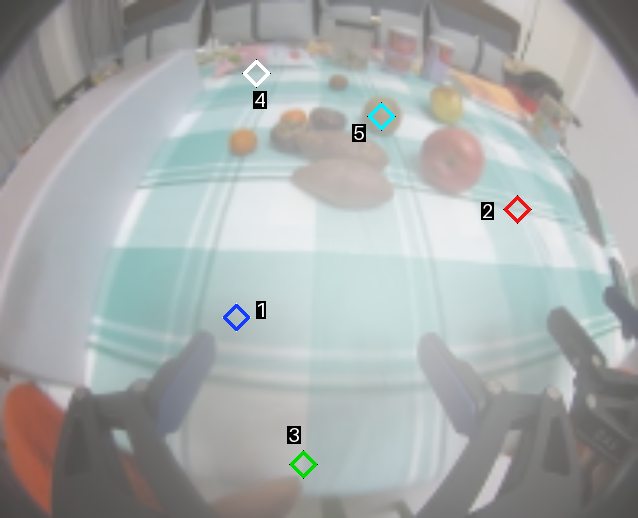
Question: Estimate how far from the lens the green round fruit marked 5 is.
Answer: That's 23.9cm.

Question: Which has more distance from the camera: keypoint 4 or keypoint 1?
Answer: My answer is keypoint 4.

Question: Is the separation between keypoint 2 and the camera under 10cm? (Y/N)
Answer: N.

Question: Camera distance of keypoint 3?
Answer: I'd say 11.4cm.

